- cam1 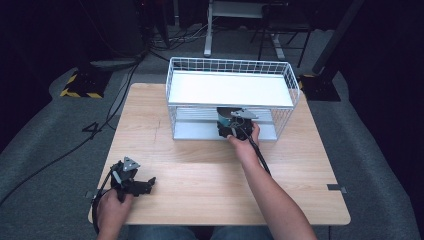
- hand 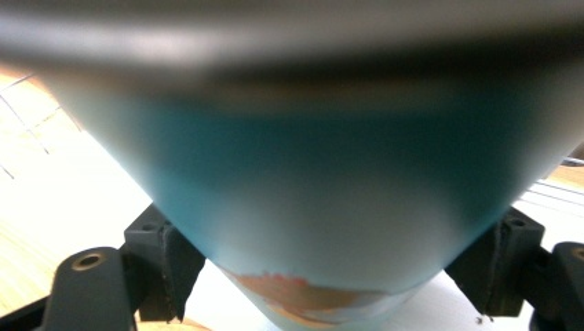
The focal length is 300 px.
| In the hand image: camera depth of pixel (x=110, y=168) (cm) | 21.1 |
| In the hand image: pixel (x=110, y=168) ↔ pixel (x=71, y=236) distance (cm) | 5.3 |
